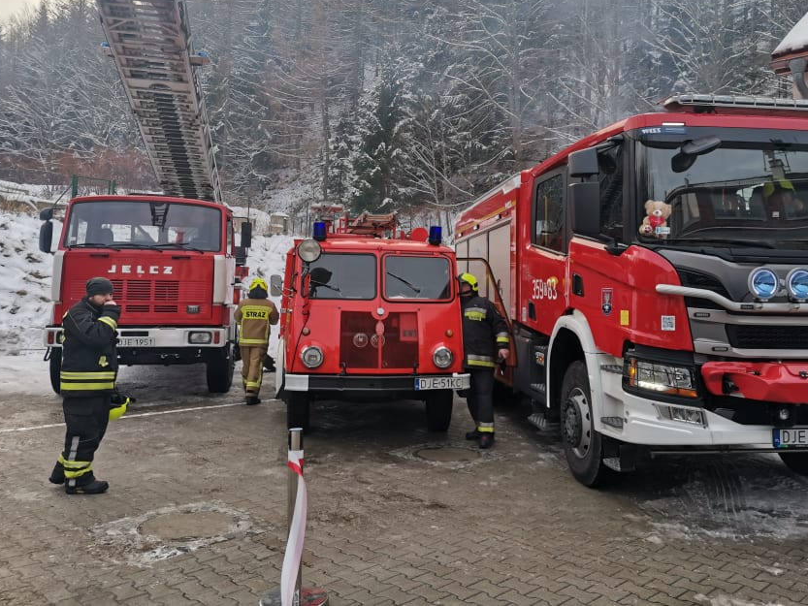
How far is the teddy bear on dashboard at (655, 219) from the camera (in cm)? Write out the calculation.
Edges: (655, 200), (655, 238)
Actual size ≈ 27.7 cm
Size in the image = 238 - 200 = 38 px
Focal length ≈ 670 px
Distance = focal length · actual size / size in the image = 670 · 27.7 / 38 = 488.4 cm
